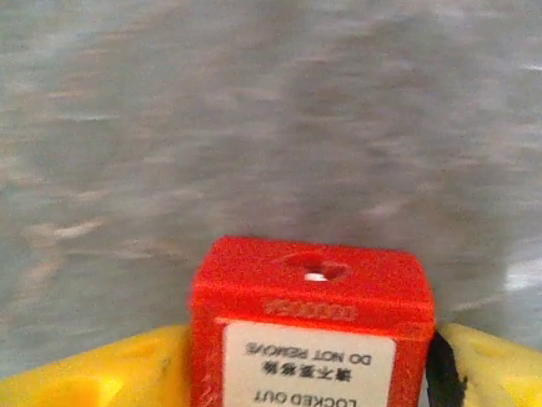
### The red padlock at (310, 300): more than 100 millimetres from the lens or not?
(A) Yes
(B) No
B

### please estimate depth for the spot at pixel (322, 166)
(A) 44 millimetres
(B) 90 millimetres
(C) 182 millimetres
B

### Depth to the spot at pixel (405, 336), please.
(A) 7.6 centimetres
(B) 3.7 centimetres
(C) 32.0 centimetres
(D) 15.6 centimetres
A

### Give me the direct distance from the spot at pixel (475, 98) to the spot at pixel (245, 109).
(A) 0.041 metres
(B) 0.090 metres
A

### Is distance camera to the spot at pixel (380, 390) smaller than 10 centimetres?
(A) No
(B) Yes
B

